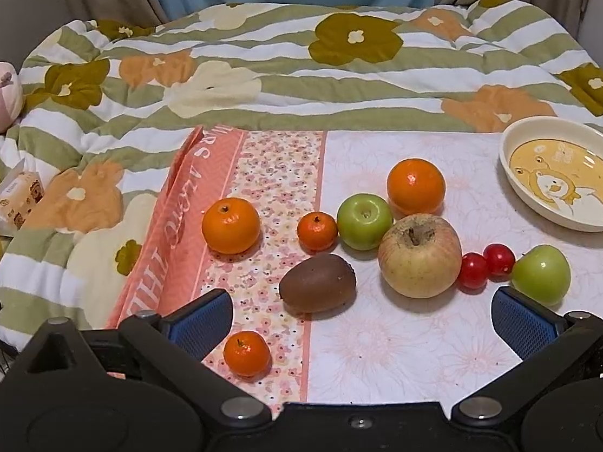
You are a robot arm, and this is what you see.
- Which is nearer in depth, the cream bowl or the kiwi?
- the kiwi
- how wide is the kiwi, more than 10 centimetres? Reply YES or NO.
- NO
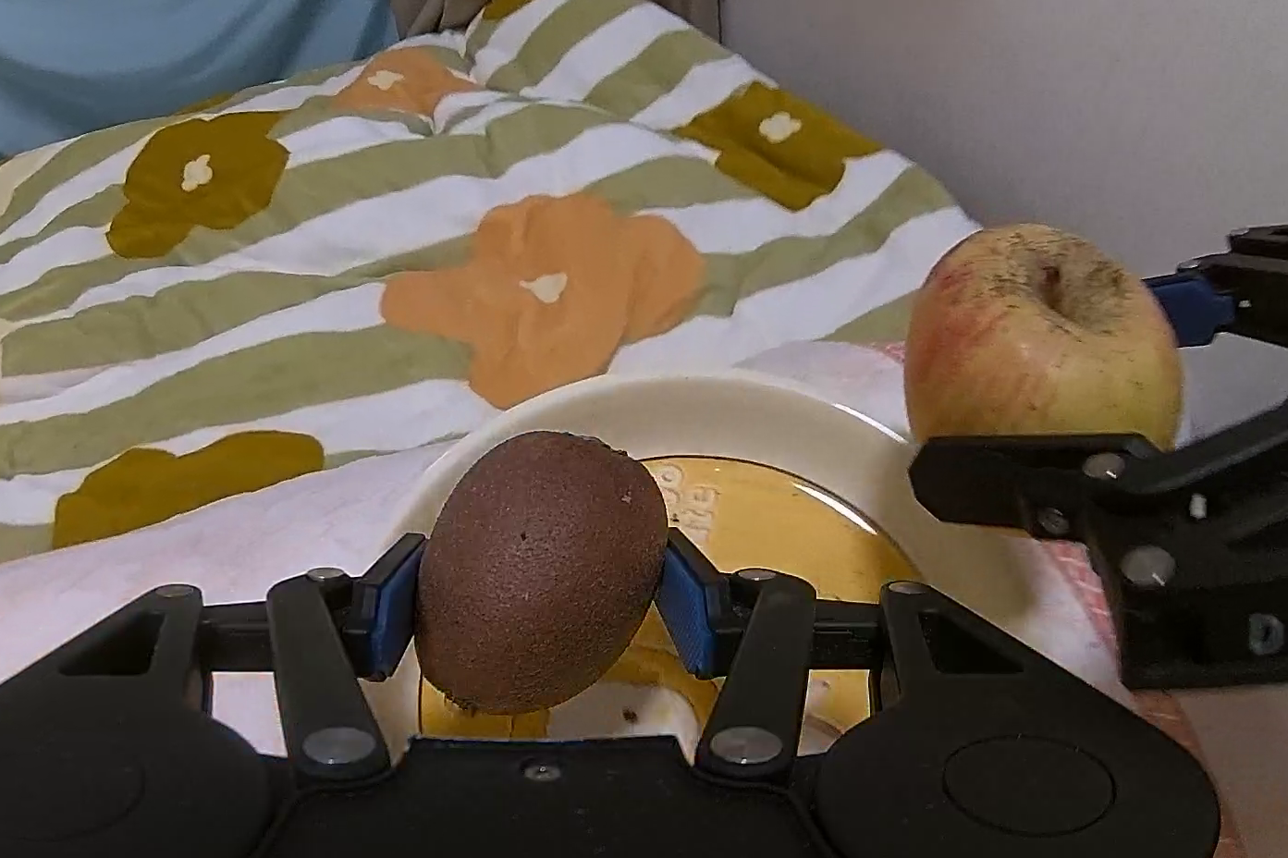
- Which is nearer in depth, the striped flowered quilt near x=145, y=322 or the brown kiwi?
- the brown kiwi
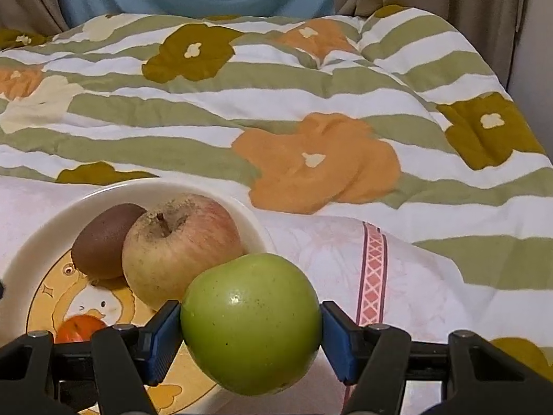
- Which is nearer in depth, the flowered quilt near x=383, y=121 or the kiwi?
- the kiwi
